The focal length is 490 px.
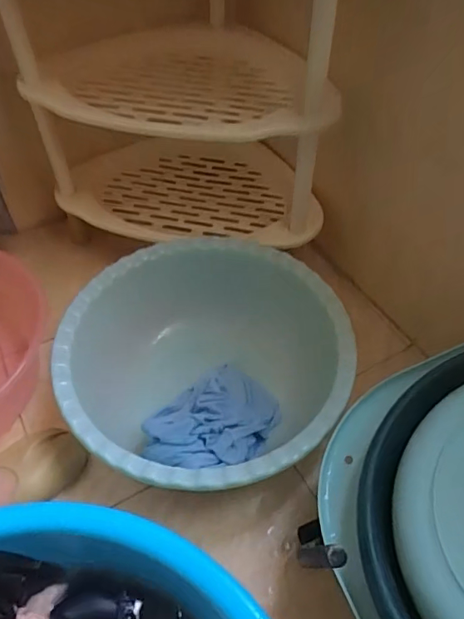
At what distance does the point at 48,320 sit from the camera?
78.0 centimetres

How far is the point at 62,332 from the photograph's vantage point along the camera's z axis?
2.080 ft

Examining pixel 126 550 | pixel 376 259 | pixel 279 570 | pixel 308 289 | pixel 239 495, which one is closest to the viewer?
pixel 126 550

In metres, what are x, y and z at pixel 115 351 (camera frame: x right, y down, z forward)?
(-0.169, 0.061, 0.704)

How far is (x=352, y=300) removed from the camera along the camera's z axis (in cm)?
86.6

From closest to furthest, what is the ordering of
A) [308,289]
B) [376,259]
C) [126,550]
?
[126,550] → [308,289] → [376,259]

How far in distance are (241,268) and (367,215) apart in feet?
0.786

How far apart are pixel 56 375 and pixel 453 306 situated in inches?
21.10

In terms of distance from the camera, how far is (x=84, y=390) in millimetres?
668

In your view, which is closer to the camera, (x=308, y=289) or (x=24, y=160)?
(x=308, y=289)

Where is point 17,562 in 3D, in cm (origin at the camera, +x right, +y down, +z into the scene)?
(-19.8, 23.4, 44.8)

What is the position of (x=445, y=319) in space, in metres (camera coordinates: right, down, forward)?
(0.306, 0.014, 0.698)

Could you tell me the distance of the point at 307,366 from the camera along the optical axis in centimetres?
71.5

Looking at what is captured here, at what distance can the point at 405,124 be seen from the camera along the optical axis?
68.8 centimetres

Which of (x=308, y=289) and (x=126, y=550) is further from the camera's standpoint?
(x=308, y=289)

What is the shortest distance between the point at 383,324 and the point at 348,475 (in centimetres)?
37.8

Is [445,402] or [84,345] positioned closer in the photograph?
[445,402]

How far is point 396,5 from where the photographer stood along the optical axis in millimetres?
673

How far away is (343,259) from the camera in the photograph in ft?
2.782

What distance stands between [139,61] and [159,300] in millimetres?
421

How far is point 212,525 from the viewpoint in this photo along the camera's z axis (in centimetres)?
59.7

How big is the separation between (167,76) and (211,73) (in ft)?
0.241

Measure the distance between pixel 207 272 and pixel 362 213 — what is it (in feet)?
0.921
